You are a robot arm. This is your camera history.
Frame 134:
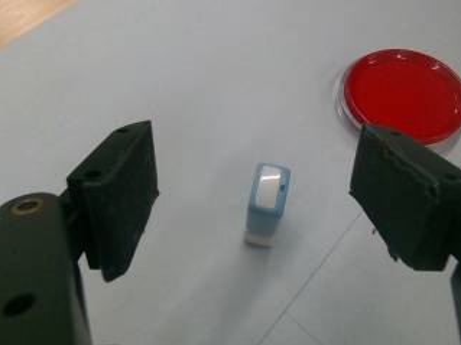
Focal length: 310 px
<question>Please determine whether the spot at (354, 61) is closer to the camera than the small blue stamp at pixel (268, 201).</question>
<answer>No</answer>
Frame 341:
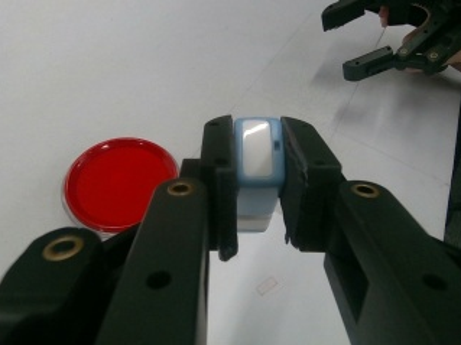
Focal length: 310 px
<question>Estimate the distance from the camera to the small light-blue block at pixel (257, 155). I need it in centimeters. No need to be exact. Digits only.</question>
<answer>10</answer>
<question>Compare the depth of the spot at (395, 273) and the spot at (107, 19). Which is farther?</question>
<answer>spot at (107, 19)</answer>
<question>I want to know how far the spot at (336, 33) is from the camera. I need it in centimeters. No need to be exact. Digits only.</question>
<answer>38</answer>
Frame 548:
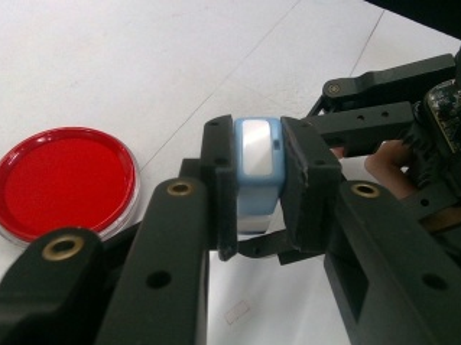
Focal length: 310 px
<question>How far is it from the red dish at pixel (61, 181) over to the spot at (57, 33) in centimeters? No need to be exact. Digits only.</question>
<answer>15</answer>
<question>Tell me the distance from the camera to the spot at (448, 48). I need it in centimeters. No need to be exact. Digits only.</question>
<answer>37</answer>
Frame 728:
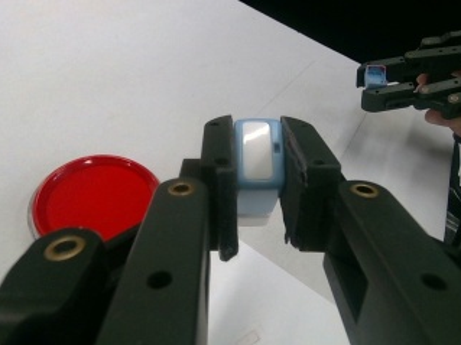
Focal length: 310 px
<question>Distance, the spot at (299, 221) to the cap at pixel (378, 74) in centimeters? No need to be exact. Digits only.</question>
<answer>24</answer>
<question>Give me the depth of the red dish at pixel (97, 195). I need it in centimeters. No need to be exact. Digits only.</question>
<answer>20</answer>
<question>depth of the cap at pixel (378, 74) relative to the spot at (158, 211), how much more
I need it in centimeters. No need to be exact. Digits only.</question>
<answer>21</answer>
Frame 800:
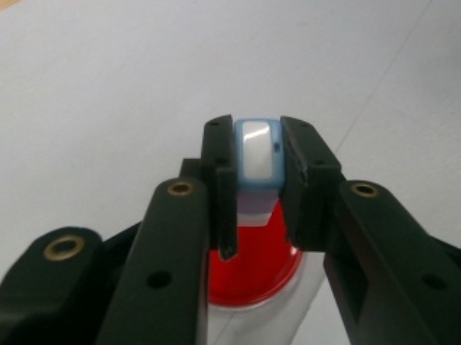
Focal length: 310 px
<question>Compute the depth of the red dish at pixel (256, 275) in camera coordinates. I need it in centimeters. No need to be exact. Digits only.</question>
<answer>15</answer>
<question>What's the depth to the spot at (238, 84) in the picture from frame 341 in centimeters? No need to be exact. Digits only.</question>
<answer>31</answer>
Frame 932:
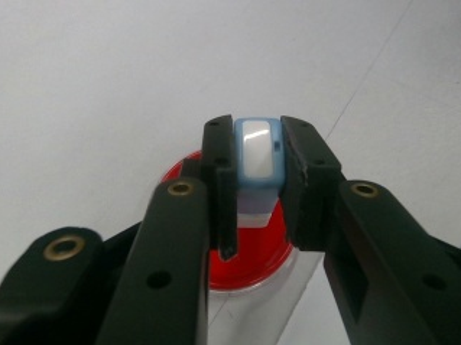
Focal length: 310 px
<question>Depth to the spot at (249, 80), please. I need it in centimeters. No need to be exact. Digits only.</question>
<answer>22</answer>
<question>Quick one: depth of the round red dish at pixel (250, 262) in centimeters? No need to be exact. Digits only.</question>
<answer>15</answer>
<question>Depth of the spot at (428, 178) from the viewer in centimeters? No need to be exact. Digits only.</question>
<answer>18</answer>
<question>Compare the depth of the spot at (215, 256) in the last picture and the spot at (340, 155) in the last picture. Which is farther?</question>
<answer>spot at (340, 155) in the last picture</answer>
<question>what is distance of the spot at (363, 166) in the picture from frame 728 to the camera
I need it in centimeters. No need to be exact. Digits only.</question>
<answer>30</answer>
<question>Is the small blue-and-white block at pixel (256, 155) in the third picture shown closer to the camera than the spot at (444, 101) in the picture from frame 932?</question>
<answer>Yes</answer>
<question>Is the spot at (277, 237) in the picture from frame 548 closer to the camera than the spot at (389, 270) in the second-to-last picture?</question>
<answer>No</answer>
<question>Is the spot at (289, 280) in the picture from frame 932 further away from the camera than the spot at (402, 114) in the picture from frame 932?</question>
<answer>No</answer>
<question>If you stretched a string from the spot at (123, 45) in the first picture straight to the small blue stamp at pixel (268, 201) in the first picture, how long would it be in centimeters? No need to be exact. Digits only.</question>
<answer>19</answer>
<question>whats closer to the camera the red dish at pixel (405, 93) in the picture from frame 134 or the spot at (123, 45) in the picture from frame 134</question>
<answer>red dish at pixel (405, 93) in the picture from frame 134</answer>
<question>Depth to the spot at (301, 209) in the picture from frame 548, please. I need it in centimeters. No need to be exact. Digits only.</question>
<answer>9</answer>
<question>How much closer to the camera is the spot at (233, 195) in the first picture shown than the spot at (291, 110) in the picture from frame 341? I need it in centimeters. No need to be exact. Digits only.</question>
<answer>11</answer>
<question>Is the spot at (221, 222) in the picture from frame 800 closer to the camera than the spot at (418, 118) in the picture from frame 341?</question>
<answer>Yes</answer>
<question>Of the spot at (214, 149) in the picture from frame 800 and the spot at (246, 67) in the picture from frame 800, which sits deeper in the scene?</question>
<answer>spot at (246, 67) in the picture from frame 800</answer>
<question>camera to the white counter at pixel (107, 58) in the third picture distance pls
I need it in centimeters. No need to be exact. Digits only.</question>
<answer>26</answer>
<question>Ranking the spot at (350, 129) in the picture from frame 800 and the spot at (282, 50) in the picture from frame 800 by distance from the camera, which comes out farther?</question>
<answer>spot at (282, 50) in the picture from frame 800</answer>
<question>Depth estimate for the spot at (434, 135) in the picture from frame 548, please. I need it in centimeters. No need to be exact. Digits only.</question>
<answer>13</answer>
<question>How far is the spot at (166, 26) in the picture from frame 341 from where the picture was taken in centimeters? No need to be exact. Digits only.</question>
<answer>35</answer>
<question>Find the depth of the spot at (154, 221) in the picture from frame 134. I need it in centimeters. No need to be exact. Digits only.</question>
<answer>19</answer>
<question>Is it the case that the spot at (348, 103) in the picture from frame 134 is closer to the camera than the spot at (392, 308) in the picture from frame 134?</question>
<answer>No</answer>
